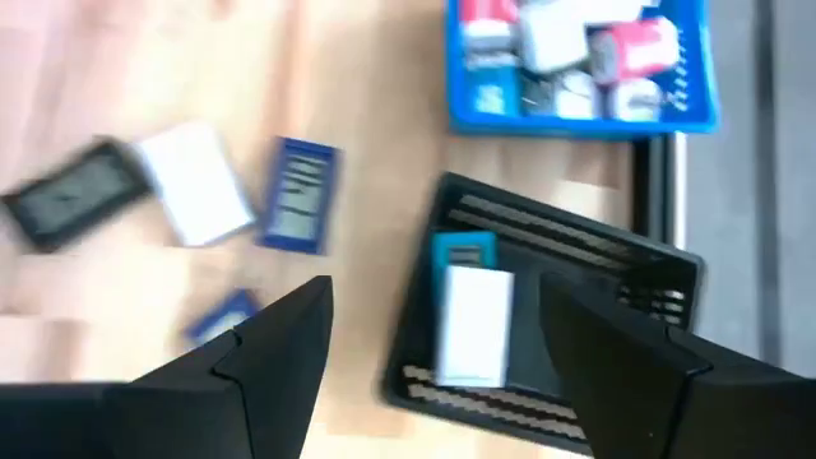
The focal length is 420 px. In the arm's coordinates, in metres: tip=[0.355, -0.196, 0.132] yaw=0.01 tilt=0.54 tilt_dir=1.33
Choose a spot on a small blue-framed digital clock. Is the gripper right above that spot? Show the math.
Small blue-framed digital clock: pixel (304, 167)
Where the gripper would land: (388, 298)
Gap right in the picture: about -0.050 m
Gap up in the picture: about 0.073 m
Picture right, in the arm's axes = (cos(yaw), sin(yaw)) = (cos(0.01), sin(0.01)) = (1.000, 0.010)
Picture up, in the arm's axes = (-sin(yaw), cos(yaw)) = (-0.010, 1.000)
Move = gap right * picture right + gap up * picture up = -0.050 * (1.000, 0.010) + 0.073 * (-0.010, 1.000) = (-0.051, 0.072) m
Goal = tip + move = (0.355, -0.196) + (-0.051, 0.072) = (0.304, -0.124) m
Distance to move = sqrt((-0.051)^2 + 0.072^2) = 0.088 m
Lined up (within 0.02 m)? 0.088 >= 0.02, so no
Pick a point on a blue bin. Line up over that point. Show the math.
Blue bin: pixel (690, 115)
Where the gripper would land: (388, 298)
Gap right in the picture: about 0.166 m
Gap up in the picture: about 0.103 m
Picture right, in the arm's axes = (cos(yaw), sin(yaw)) = (cos(0.01), sin(0.01)) = (1.000, 0.010)
Picture up, in the arm's axes = (-sin(yaw), cos(yaw)) = (-0.010, 1.000)
Move = gap right * picture right + gap up * picture up = 0.166 * (1.000, 0.010) + 0.103 * (-0.010, 1.000) = (0.165, 0.105) m
Goal = tip + move = (0.355, -0.196) + (0.165, 0.105) = (0.520, -0.091) m
Distance to move = sqrt(0.165^2 + 0.105^2) = 0.196 m
Already lined up (within 0.02 m)? 0.196 >= 0.02, so no
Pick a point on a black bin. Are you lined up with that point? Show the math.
Black bin: pixel (635, 269)
Where the gripper would land: (388, 298)
Gap right in the picture: about 0.148 m
Gap up in the picture: about 0.018 m
Picture right, in the arm's axes = (cos(yaw), sin(yaw)) = (cos(0.01), sin(0.01)) = (1.000, 0.010)
Picture up, in the arm's axes = (-sin(yaw), cos(yaw)) = (-0.010, 1.000)
Move = gap right * picture right + gap up * picture up = 0.148 * (1.000, 0.010) + 0.018 * (-0.010, 1.000) = (0.148, 0.019) m
Goal = tip + move = (0.355, -0.196) + (0.148, 0.019) = (0.503, -0.177) m
Distance to move = sqrt(0.148^2 + 0.019^2) = 0.149 m
Lined up (within 0.02 m)? 0.149 >= 0.02, so no
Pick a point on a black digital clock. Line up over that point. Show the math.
Black digital clock: pixel (64, 203)
Where the gripper would land: (388, 298)
Gap right in the picture: about -0.171 m
Gap up in the picture: about 0.048 m
Picture right, in the arm's axes = (cos(yaw), sin(yaw)) = (cos(0.01), sin(0.01)) = (1.000, 0.010)
Picture up, in the arm's axes = (-sin(yaw), cos(yaw)) = (-0.010, 1.000)
Move = gap right * picture right + gap up * picture up = -0.171 * (1.000, 0.010) + 0.048 * (-0.010, 1.000) = (-0.171, 0.046) m
Goal = tip + move = (0.355, -0.196) + (-0.171, 0.046) = (0.184, -0.150) m
Distance to move = sqrt((-0.171)^2 + 0.046^2) = 0.177 m
Already lined up (within 0.02 m)? 0.177 >= 0.02, so no
